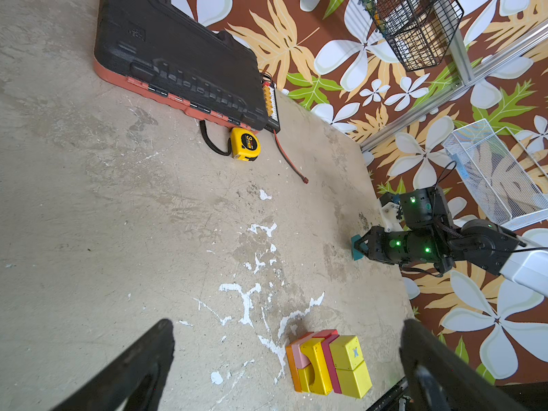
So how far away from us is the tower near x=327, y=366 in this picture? 316 millimeters
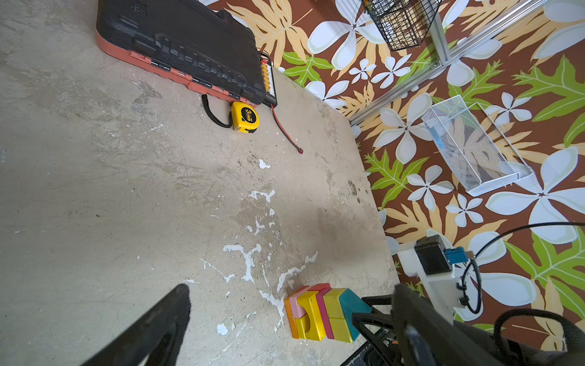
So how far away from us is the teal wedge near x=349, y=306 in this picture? 297 millimeters
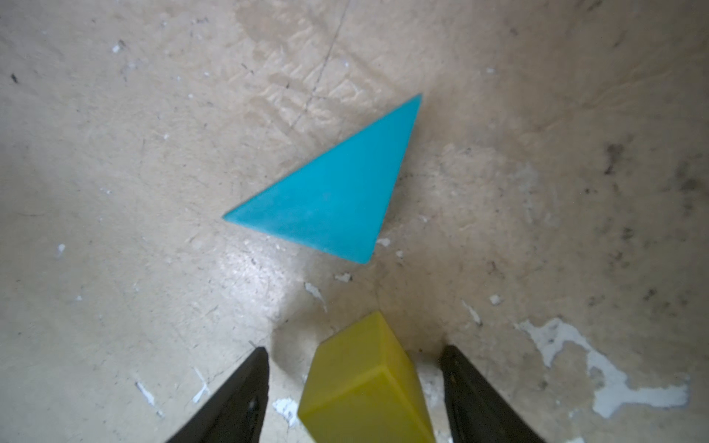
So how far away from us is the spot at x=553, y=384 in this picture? 97 millimeters
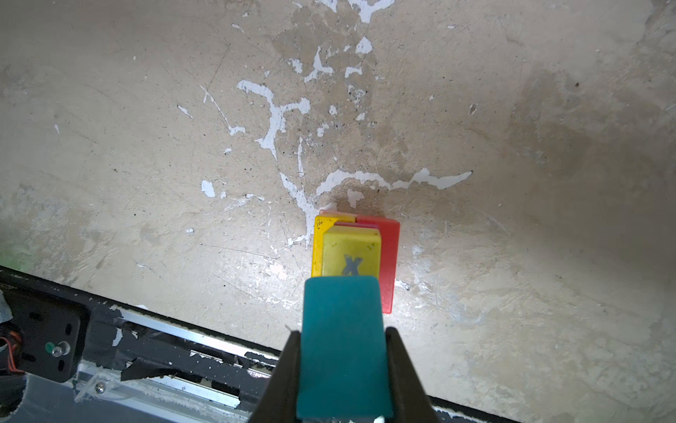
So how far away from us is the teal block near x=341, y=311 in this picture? 86 millimeters
